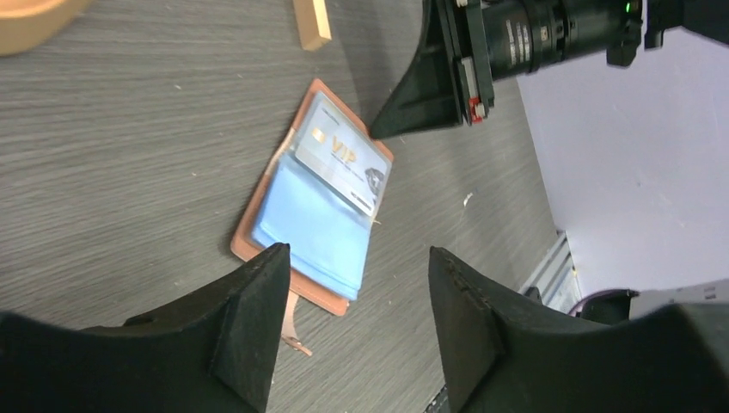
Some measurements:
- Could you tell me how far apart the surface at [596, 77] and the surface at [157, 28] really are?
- 62.1 centimetres
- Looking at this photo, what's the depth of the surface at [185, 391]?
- 6.3 centimetres
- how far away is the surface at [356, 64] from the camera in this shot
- 33.6 centimetres
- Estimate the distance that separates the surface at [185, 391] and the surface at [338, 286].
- 20.3 centimetres
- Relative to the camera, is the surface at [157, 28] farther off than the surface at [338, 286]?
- nope
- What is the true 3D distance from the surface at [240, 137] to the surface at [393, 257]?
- 16.8 centimetres
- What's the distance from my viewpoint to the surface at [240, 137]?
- 24.2 centimetres
